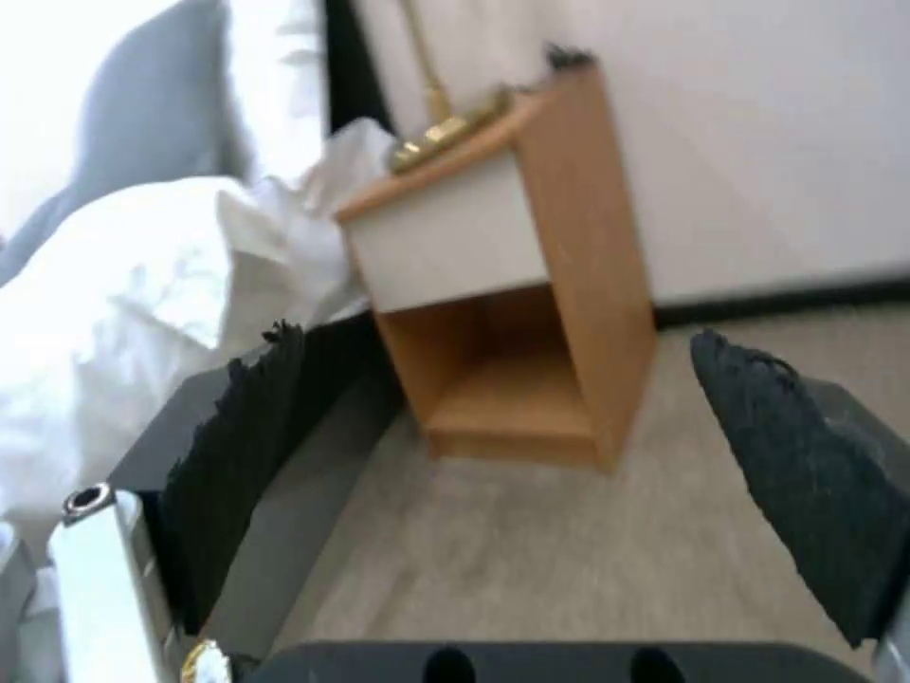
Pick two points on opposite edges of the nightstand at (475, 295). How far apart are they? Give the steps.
True size ~ 50.8 cm
Edge pixels: (377, 318), (641, 257)
Size in pixels = sqrt((641 - 377)**2 + (318 - 257)**2) = 271 px
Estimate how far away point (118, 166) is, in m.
0.836
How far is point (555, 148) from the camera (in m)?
0.651
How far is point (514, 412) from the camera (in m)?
0.858
